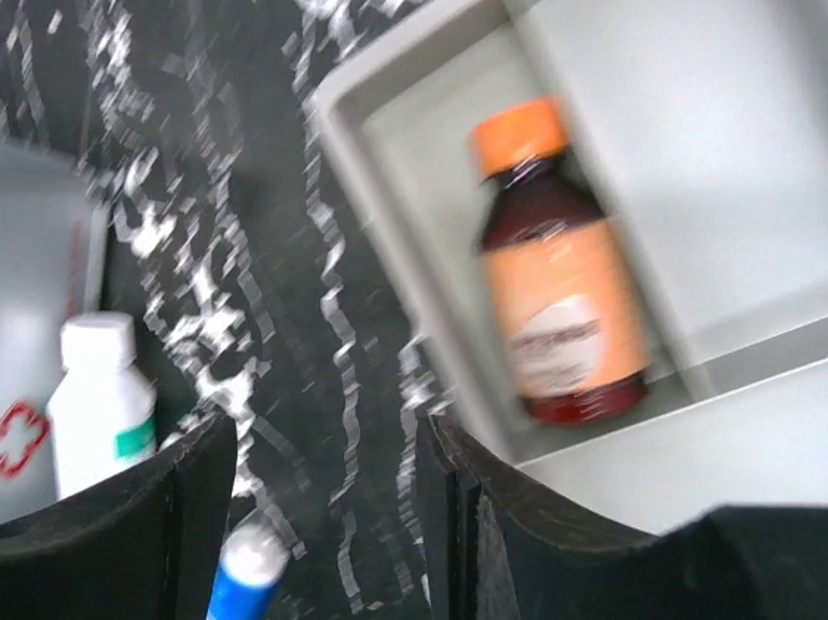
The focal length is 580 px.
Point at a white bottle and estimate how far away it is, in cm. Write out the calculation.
Position in the image: (101, 406)
Edge pixels: (47, 409), (155, 395)
Apparent span = sqrt((155 - 47)^2 + (409 - 395)^2) = 109 px
True span: about 4.8 cm
Distance = focal length * true span / apparent span = 580 * 4.8 / 109 = 25.5 cm
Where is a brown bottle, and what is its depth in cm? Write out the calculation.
Position in the image: (560, 291)
Edge pixels: (512, 109), (594, 419)
Apparent span = sqrt((594 - 512)^2 + (419 - 109)^2) = 321 px
True span: about 9.9 cm
Distance = focal length * true span / apparent span = 580 * 9.9 / 321 = 17.9 cm
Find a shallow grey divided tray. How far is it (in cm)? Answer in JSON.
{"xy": [701, 140], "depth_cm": 18.9}
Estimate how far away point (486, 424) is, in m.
0.21
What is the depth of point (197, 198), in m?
0.26
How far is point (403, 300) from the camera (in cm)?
23.8
